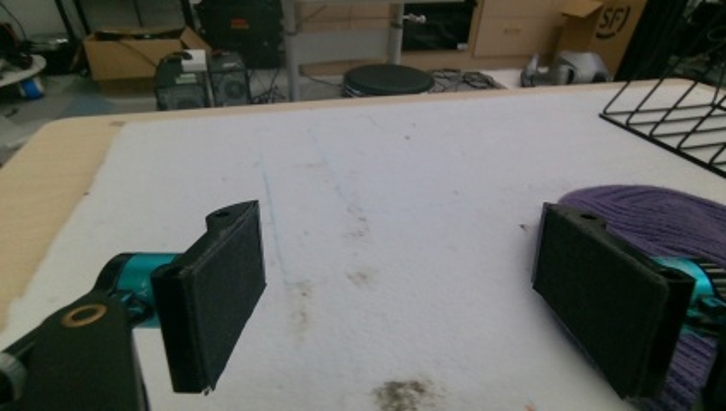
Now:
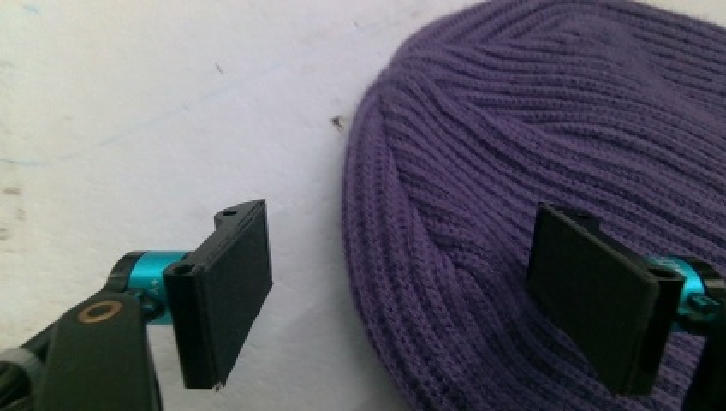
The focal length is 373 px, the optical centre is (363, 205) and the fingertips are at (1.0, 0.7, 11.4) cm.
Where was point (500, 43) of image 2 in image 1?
[623, 203]
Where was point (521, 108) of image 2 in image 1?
[636, 232]
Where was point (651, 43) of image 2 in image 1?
out of view
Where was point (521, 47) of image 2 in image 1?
[635, 206]
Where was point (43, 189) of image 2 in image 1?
[375, 221]
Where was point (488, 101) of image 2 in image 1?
[617, 226]
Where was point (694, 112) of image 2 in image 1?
out of view
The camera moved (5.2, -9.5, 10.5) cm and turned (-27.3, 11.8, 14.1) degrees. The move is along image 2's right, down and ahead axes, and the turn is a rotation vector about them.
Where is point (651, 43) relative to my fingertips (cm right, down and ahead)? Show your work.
Same point in image 1: out of view, so can't triangulate
Depth by eye ≈ 15.4 cm
Right of the camera = (x − centre x) × depth / focal length = (651 − 363) × 15.4 / 373 = 11.9 cm
Down from the camera = (y − centre y) × depth / focal length = (43 − 205) × 15.4 / 373 = -6.7 cm
Offset = (right, down, depth) − fingertips = (11.9, -6.7, 15.4) − (1.0, 0.7, 11.4) = (10.9, -7.4, 4.0) cm
Would the fingertips close on that exact spot? no
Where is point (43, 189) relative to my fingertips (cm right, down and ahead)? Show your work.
Same point in image 1: (375, 221)
Lens distortion: small
With the camera's turn undone = (375, 221) rotated by (27.3, -11.8, -14.1) degrees = (274, 39)
Disparity in x = 274 − 43 = 231 px
Pixels from centre = 274 − 363 = -89 px
Depth = (focal length × move right − pixels from centre × move ahead) / disparity = (373 × 5.2 − (-89) × 10.5) / 231 = (1939.6 − (-934.5)) / 231 = 2874.1 / 231 = 12.4 cm
Right of the camera ≈ -10.8 cm
Down from the camera ≈ -0.5 cm
Offset = (right, down, depth) − fingertips = (-10.8, -0.5, 12.4) − (1.0, 0.7, 11.4) = (-11.8, -1.2, 1.0) cm
Would the fingertips close on that exact spot? no
